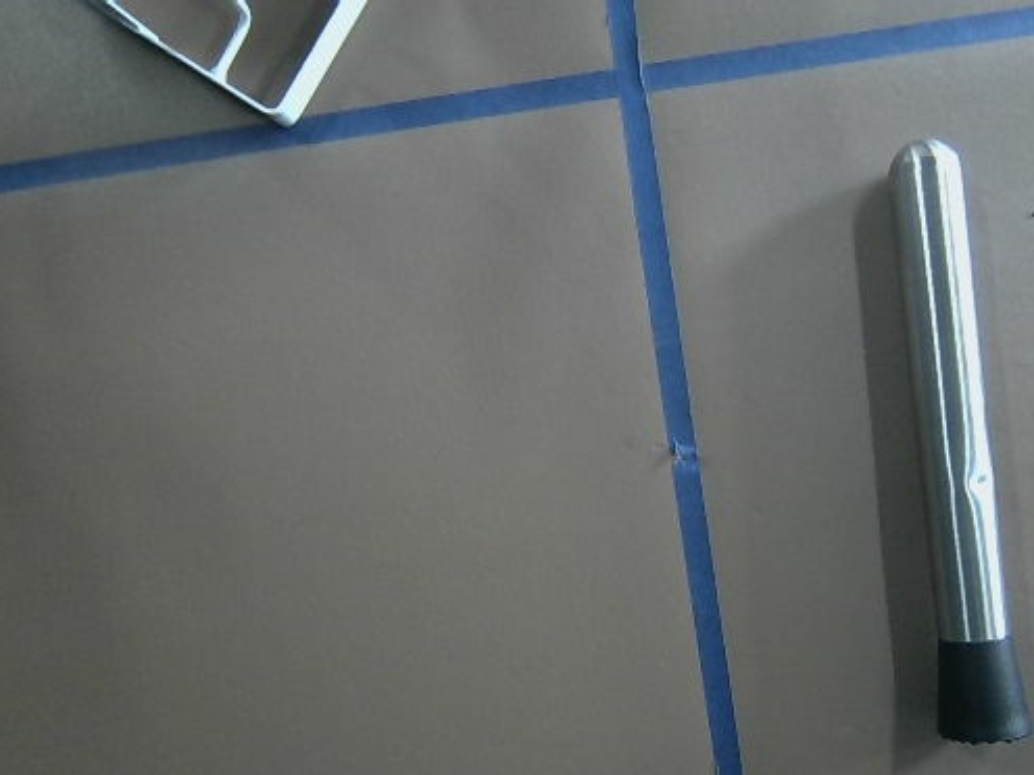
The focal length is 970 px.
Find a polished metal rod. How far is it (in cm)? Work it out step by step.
Pixel: (982, 703)
Edge pixels: (912, 144), (986, 739)
Size in pixels = sqrt((986 - 912)^2 + (739 - 144)^2) = 600 px
True size ≈ 20.7 cm
Depth = focal length * true size / size in pixels = 970 * 20.7 / 600 = 33.5 cm
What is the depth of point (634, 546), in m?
0.356
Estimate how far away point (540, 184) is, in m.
0.347
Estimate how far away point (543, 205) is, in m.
0.348
